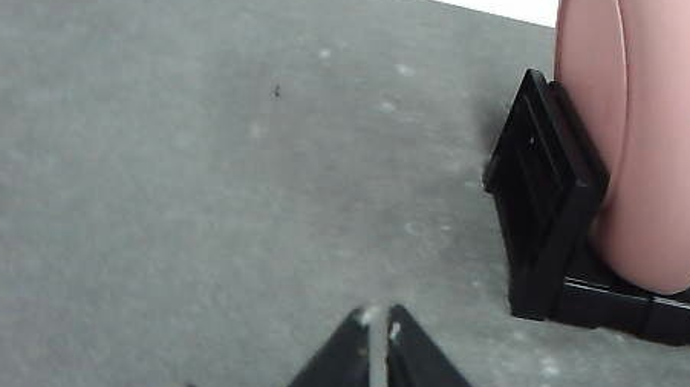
Query: For the shortest reach from an image edge to the pink plate @ (650,61), should the arm enter from the left or right edge?
Result: Right.
Query: Pulling the pink plate @ (650,61) to centre it in the picture: is the trailing edge its left or right side?
Result: Right.
